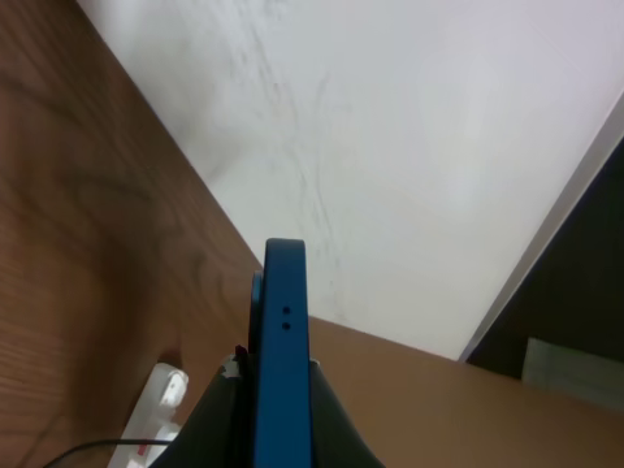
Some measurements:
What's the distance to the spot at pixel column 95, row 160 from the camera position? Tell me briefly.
34.7 centimetres, roughly.

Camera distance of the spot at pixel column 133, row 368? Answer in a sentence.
It's about 46.4 centimetres away.

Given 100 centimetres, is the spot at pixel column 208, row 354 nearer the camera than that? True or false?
True.

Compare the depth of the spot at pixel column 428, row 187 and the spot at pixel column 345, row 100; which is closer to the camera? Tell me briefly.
Going with the spot at pixel column 345, row 100.

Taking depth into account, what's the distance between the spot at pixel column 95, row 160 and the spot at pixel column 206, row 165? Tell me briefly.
Estimated: 14.0 centimetres.

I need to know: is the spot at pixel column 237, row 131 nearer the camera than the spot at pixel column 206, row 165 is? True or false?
True.

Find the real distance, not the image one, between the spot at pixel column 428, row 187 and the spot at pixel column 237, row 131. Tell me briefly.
About 17.8 centimetres, straight-line.

